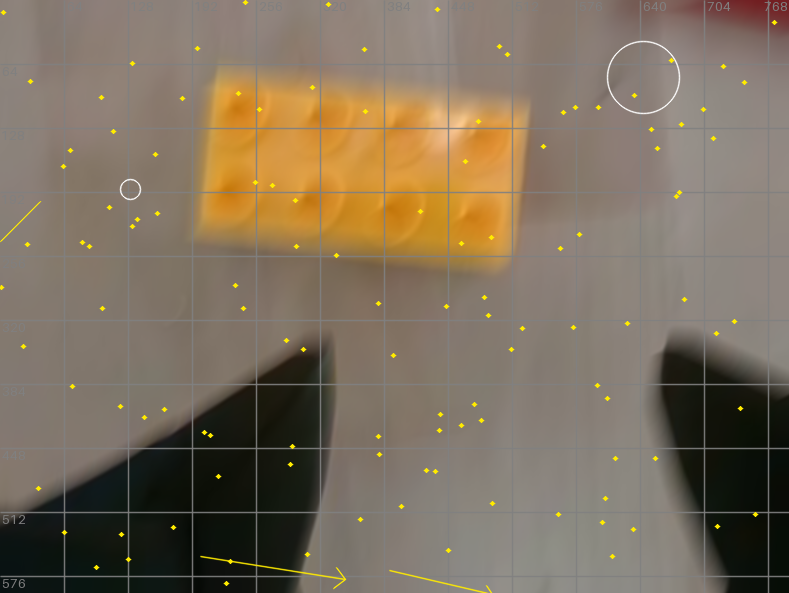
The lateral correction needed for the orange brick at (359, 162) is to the left.
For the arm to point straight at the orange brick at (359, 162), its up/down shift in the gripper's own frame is 2.4 cm up.
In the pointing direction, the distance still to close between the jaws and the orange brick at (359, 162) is 3.9 cm.
